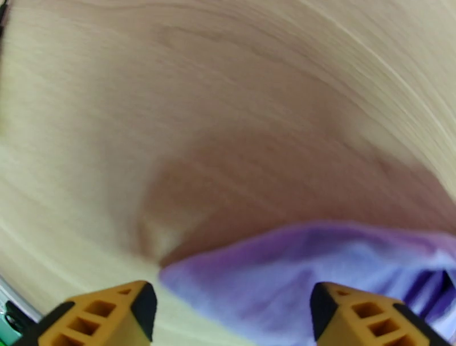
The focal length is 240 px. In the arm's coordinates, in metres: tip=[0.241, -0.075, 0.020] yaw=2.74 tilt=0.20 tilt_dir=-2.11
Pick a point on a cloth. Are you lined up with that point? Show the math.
Cloth: pixel (252, 285)
Where the gripper would land: (234, 272)
Gap right in the picture ~ 0.008 m
Gap up in the picture ~ -0.009 m
Picture right, in the arm's axes = (cos(yaw), sin(yaw)) = (cos(2.74), sin(2.74)) = (-0.920, 0.391)
Picture up, in the arm's axes = (-sin(yaw), cos(yaw)) = (-0.391, -0.920)
Move = gap right * picture right + gap up * picture up = 0.008 * (-0.920, 0.391) + (-0.009) * (-0.391, -0.920) = (-0.004, 0.011) m
Target = tip + move = (0.241, -0.075) + (-0.004, 0.011) = (0.237, -0.064) m
Length of the move = sqrt((-0.004)**2 + 0.011**2) = 0.012 m
Lined up (within 0.02 m)? 0.012 < 0.02, so yes
